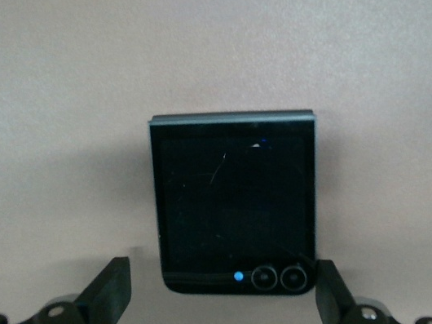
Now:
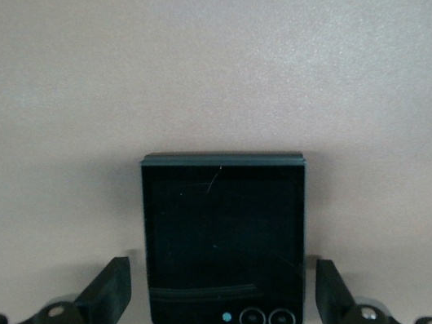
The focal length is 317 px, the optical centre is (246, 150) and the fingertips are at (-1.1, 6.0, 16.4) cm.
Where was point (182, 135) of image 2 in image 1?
[187, 107]
